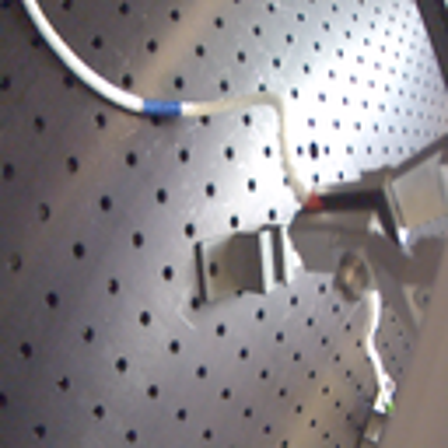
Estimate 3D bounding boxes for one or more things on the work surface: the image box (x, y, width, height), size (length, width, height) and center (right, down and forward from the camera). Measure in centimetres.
1. gray metal bracket: [196, 224, 98, 77], [6.7, 3.4, 2.9], [1.9, 2.0, 23.9] cm

